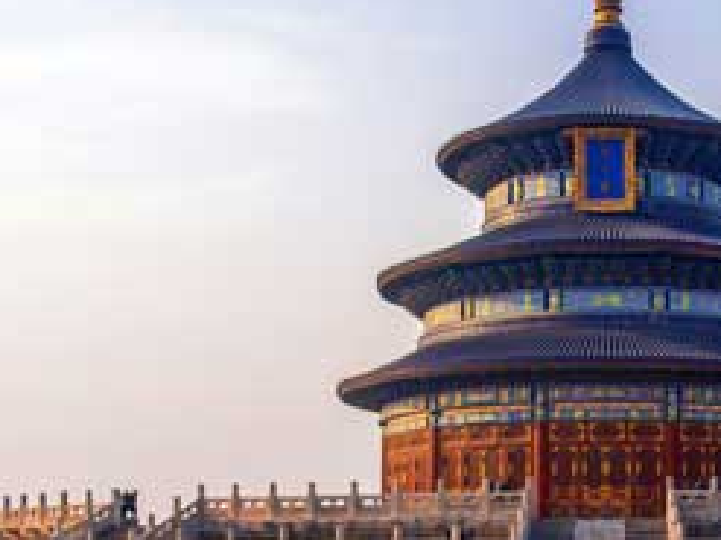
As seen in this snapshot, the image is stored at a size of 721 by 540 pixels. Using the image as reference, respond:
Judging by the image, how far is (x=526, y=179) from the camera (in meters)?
64.5

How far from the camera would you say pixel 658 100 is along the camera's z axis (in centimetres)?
6397

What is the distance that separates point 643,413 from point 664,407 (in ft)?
2.37

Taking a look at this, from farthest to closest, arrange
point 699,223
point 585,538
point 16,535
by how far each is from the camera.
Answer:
point 699,223 > point 16,535 > point 585,538

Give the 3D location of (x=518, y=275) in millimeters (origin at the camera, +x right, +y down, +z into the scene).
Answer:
(5509, 183, 60144)

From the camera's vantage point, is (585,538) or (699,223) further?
(699,223)

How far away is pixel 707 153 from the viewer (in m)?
63.0

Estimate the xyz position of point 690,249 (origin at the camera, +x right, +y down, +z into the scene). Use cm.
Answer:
(1096, -73, 5650)

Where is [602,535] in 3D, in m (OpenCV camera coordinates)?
(6.12, 6.76, 43.03)

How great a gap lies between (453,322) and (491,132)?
23.3ft

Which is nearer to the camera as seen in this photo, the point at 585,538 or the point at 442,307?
the point at 585,538

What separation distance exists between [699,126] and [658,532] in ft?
69.4

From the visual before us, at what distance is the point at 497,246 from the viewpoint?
58153 millimetres

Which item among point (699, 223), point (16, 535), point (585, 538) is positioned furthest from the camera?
point (699, 223)

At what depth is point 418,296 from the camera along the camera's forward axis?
210 ft

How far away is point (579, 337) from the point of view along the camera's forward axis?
5622 centimetres

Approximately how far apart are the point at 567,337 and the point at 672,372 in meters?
3.85

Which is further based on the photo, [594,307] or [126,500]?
[594,307]

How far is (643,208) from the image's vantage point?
2431 inches

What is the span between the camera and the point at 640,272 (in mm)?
58626

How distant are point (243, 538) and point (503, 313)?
16.0 meters

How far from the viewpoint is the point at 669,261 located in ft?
191

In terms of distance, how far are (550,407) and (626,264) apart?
606 centimetres
